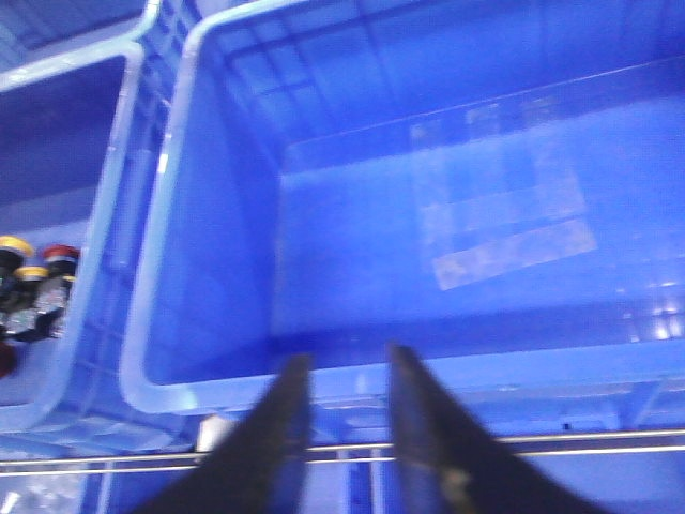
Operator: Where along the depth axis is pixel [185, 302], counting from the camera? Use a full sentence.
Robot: The range from the camera to pixel [185, 302] is 35.5cm.
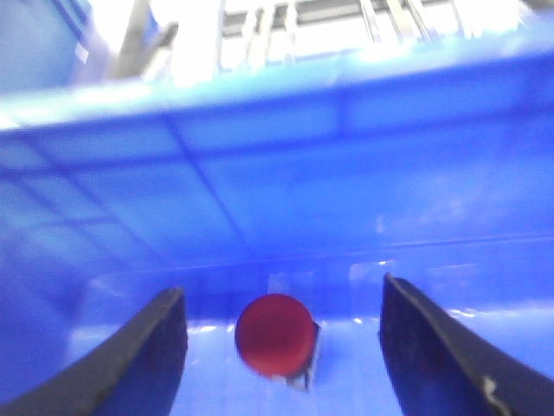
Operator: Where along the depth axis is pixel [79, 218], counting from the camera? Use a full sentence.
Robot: The range from the camera to pixel [79, 218] is 24.6cm.
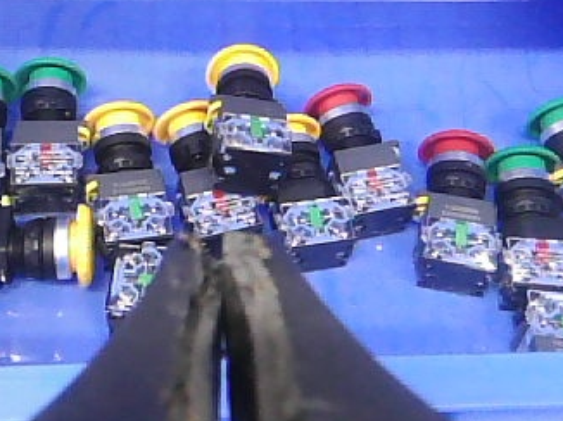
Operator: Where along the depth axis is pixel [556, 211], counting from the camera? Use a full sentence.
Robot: The range from the camera to pixel [556, 211] is 42.8cm.
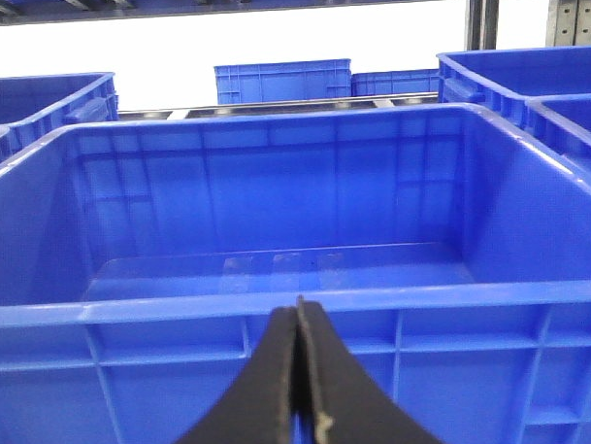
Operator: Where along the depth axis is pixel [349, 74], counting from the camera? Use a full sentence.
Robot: The range from the camera to pixel [349, 74] is 149.9cm.
